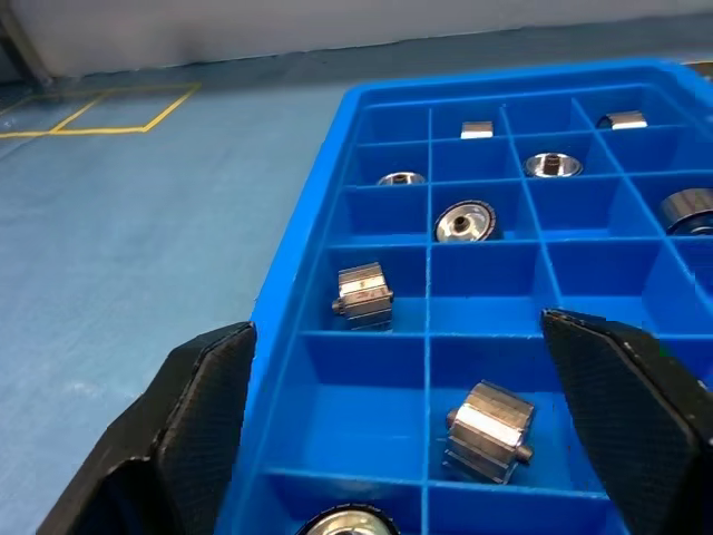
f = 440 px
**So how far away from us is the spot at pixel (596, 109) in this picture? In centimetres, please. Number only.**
30.9

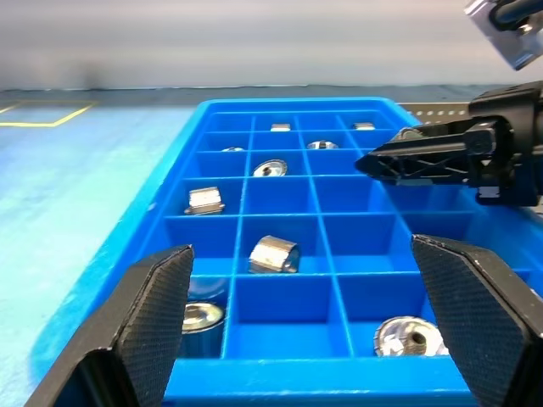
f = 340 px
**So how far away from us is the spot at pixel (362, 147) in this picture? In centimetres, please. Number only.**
36.5

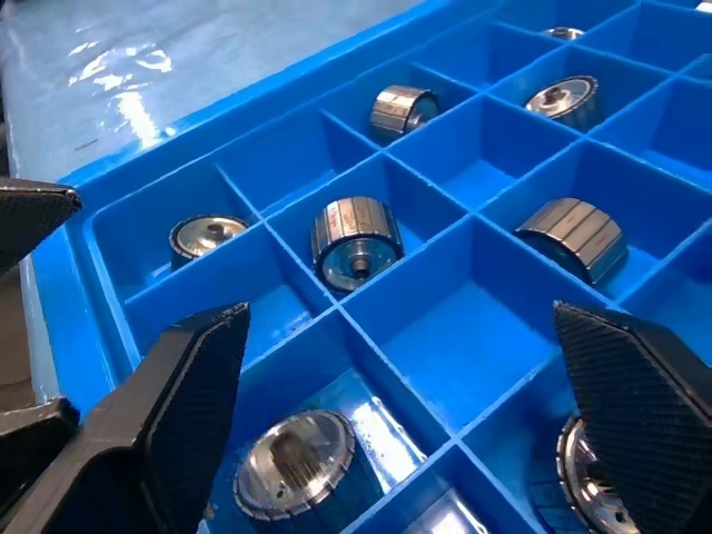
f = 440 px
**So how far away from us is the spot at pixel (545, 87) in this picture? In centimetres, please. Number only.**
20.3

